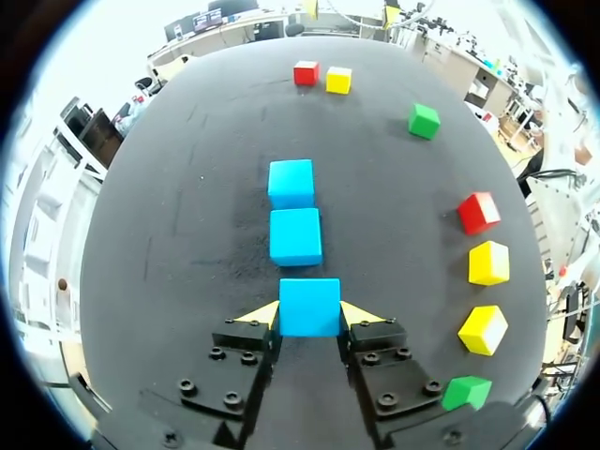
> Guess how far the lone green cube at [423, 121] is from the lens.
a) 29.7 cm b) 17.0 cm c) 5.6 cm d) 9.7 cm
b)
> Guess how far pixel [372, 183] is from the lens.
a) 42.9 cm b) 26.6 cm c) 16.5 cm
c)
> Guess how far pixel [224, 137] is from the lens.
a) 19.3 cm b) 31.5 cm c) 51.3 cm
a)
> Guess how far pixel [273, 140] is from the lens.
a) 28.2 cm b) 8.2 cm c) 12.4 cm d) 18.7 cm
d)
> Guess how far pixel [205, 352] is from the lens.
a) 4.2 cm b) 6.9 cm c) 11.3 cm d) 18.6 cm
c)
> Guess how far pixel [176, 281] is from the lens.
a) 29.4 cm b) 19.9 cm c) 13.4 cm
c)
